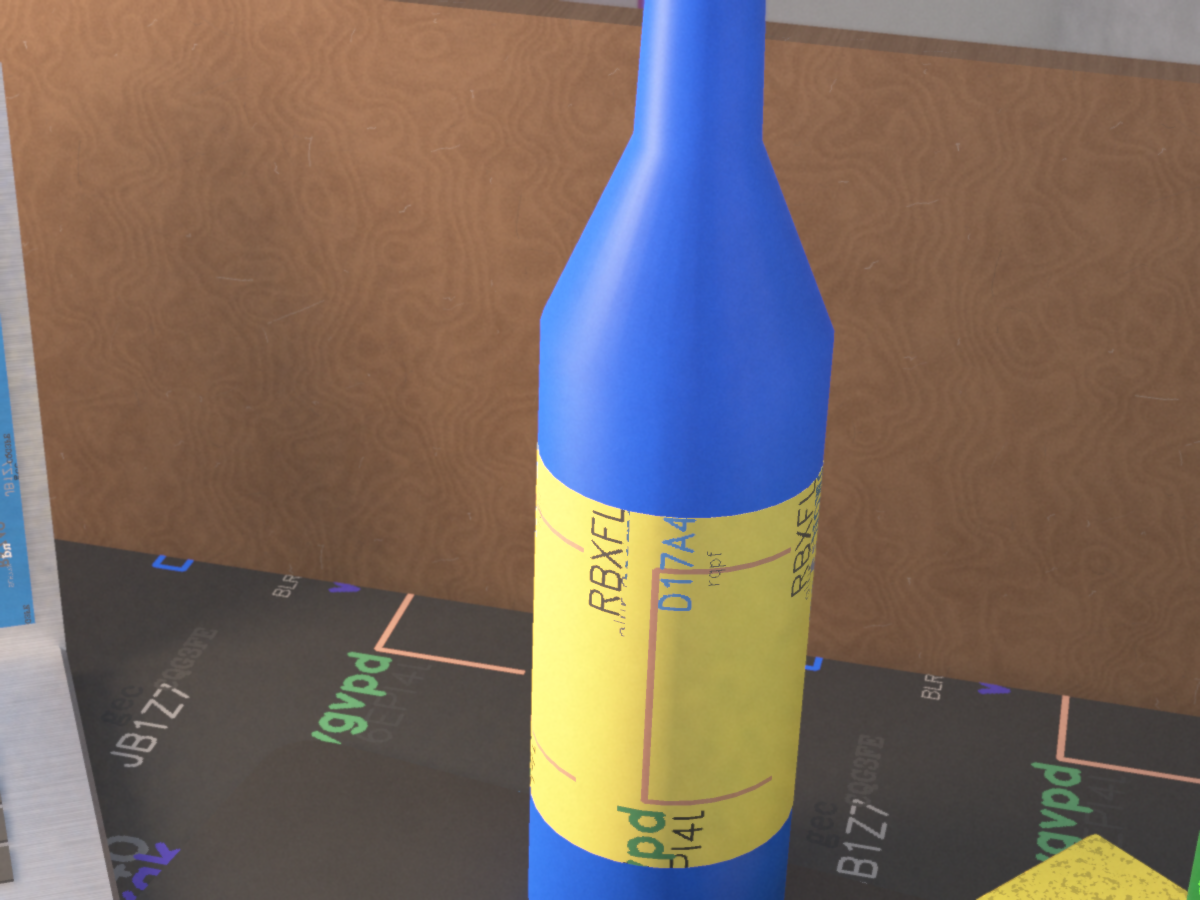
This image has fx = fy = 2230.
### is the surface at <204, 63> closer than 50 cm to the camera
No.

### is the surface at <661, 421> further away than 30 cm from cam
Yes.

### Depth reading at the surface at <932, 289>?
Approximately 74.6 cm.

### How far off is the surface at <204, 63> from the surface at <778, 602>?
Approximately 31.5 cm.

### Not the pixel distance, the real one: how far is the surface at <711, 363> from the surface at <525, 599>?
Approximately 31.2 cm.

### What's the spatial distance between the surface at <771, 645> and the surface at <661, 421>?
Approximately 7.8 cm.

### What's the depth to the surface at <525, 599>?
Approximately 84.0 cm.

### What's the distance from my viewpoint to the surface at <711, 363>?
Approximately 54.3 cm.

